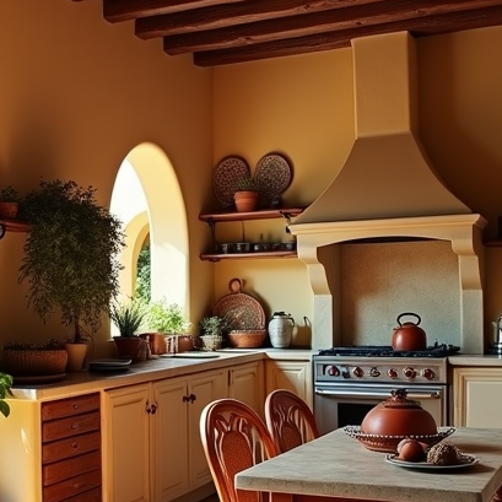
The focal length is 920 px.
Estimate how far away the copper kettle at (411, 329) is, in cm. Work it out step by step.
Edges: (408, 312), (408, 352)
True size ~ 30.0 cm
Apparent size = 352 - 312 = 40 px
Depth = focal length * true size / apparent size = 920 * 30.0 / 40 = 690.0 cm
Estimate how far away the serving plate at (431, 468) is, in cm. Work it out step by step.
Edges: (388, 463), (478, 461)
True size ~ 32.4 cm
Apparent size = sqrt((478 - 388)**2 + (463 - 461)**2) = 90 px
Depth = focal length * true size / apparent size = 920 * 32.4 / 90 = 331.2 cm
